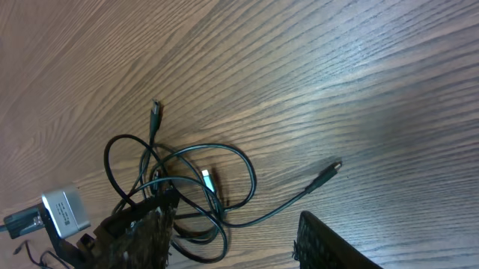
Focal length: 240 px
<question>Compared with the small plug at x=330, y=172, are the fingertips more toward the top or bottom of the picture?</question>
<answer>Bottom.</answer>
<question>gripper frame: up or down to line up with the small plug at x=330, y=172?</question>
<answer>Down.</answer>
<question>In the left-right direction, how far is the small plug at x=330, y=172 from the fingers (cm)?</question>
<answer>Right: 8.9 cm.</answer>
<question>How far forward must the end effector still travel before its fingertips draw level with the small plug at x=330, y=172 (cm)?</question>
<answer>~12.6 cm.</answer>
